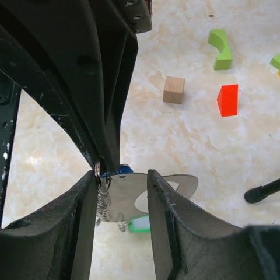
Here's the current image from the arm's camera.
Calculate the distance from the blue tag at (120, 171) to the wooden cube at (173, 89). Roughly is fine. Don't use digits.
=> twenty-seven centimetres
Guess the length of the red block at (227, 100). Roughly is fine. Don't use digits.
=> five centimetres
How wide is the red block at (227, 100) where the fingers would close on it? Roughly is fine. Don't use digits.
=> three centimetres
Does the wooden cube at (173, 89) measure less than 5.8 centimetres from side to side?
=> yep
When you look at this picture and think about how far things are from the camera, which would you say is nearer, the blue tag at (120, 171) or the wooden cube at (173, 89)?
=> the blue tag
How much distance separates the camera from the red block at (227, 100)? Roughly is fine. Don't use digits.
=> thirty-nine centimetres
